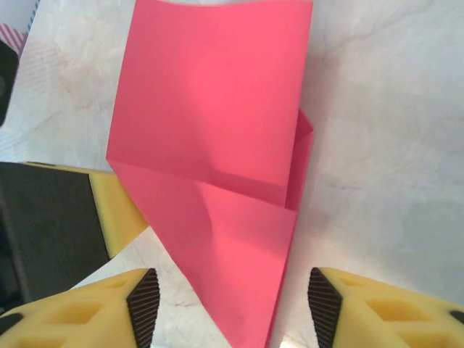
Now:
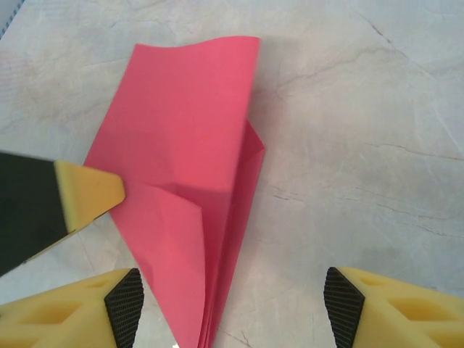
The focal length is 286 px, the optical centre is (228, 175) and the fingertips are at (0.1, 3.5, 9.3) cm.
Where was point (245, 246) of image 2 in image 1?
[297, 242]
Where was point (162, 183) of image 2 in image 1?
[201, 175]
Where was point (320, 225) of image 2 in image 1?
[387, 219]
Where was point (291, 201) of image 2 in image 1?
[349, 191]
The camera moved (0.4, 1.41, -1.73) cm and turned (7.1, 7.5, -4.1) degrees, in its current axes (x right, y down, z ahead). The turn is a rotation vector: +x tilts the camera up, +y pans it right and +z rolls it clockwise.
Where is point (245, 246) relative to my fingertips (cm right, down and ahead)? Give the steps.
In image 1: (297, 242)
Lens distortion: small
With the camera's turn undone = (297, 242) rotated by (-7.1, -7.5, 4.1) degrees = (254, 282)
Parallax in y = 282 - 246 = 36 px
Pixels from centre = 282 - 175 = 107 px
Depth = (focal length * move down - pixels from centre * move ahead) / parallax = (286 * 1.41 - 107 * (-1.73)) / 36 = (403.26 - (-185.11)) / 36 = 588.37 / 36 = 16.3 cm
Right of the camera = (x - centre x) * depth / focal length = (245 - 228) * 16.3 / 286 = 1.0 cm
Down from the camera = (y - centre y) * depth / focal length = (246 - 175) * 16.3 / 286 = 4.0 cm
Offset = (right, down, depth) - fingertips = (1.0, 4.0, 16.3) - (0.1, 3.5, 9.3) = (0.9, 0.5, 7.0) cm
Would the fingertips close on that exact spot? no
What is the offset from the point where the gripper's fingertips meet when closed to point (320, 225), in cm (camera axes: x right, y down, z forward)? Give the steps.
In image 1: (387, 219)
Lens distortion: small
With the camera's turn undone = (387, 219) rotated by (-7.1, -7.5, 4.1) degrees = (340, 262)
Parallax in y = 262 - 225 = 37 px
Pixels from centre = 262 - 175 = 87 px
Depth = (focal length * move down - pixels from centre * move ahead) / parallax = (286 * 1.41 - 87 * (-1.73)) / 37 = (403.26 - (-150.51)) / 37 = 553.77 / 37 = 15.0 cm
Right of the camera = (x - centre x) * depth / focal length = (320 - 228) * 15.0 / 286 = 4.8 cm
Down from the camera = (y - centre y) * depth / focal length = (225 - 175) * 15.0 / 286 = 2.6 cm
Offset = (right, down, depth) - fingertips = (4.8, 2.6, 15.0) - (0.1, 3.5, 9.3) = (4.7, -0.9, 5.7) cm
Would the fingertips close on that exact spot? no
